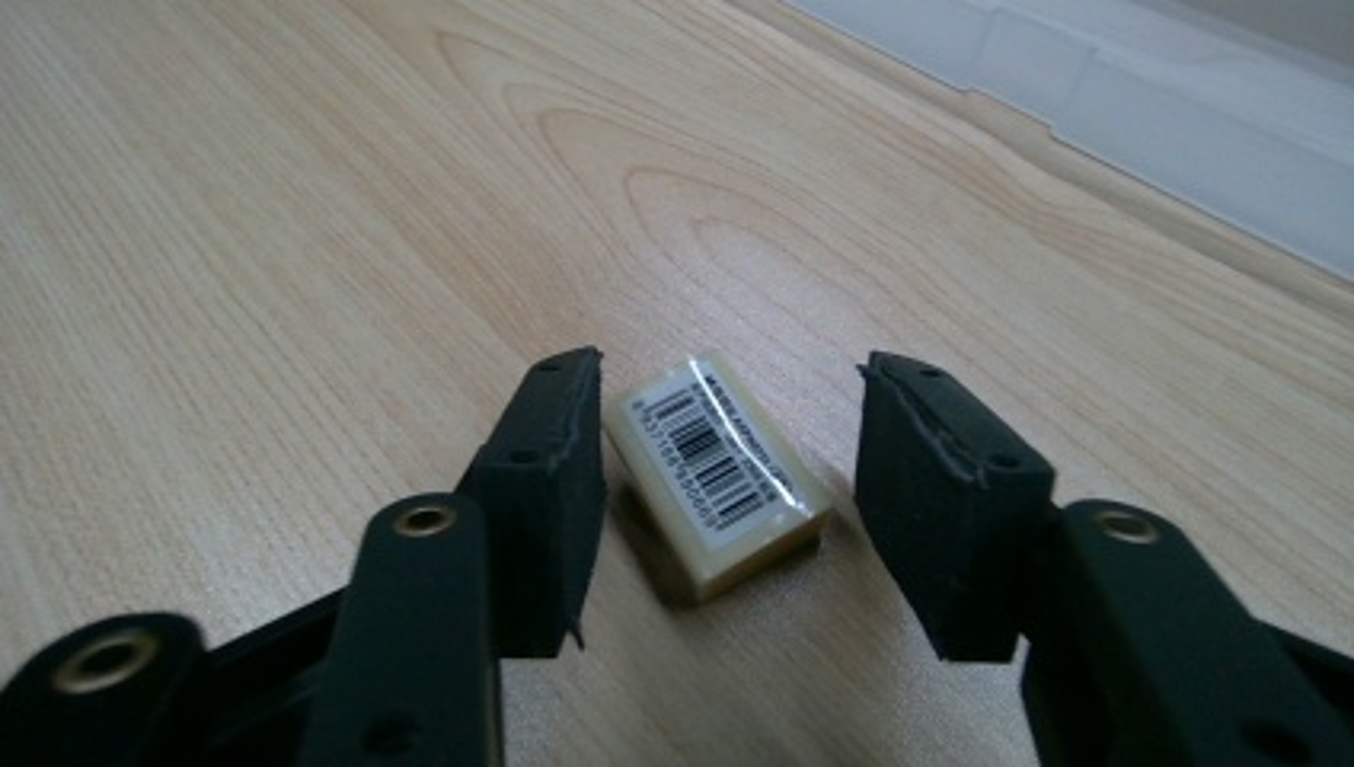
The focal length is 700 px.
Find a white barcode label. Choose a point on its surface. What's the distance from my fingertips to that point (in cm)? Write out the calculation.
Where the fingertips would meet: pixel (730, 423), depth: about 11.2 cm
White barcode label: pixel (720, 468), depth: about 10.4 cm
Forward = object depth - fingertip depth = 10.4 - 11.2 = -0.8 cm
Right of the fingertips: about -0.2 cm
Down from the fingertips: about 0.6 cm
Distance = sqrt(forward^2 + right^2 + down^2) = sqrt((-0.8)^2 + (-0.2)^2 + 0.6^2) = 1.0 cm
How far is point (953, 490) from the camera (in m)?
0.071
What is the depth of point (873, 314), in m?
0.130
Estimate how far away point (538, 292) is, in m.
0.136
